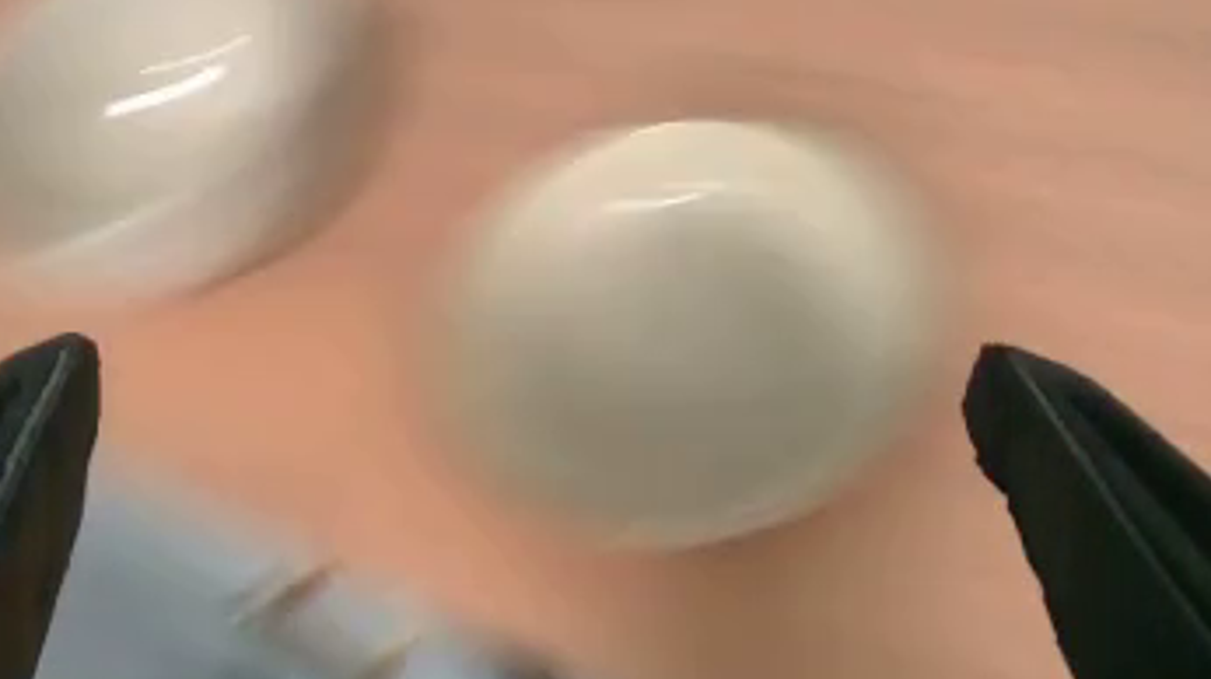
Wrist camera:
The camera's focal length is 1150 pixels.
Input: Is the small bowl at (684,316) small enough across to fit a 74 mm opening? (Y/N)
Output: N
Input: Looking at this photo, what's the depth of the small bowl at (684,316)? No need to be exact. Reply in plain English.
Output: The photo places the small bowl at (684,316) at a depth of 320 mm.
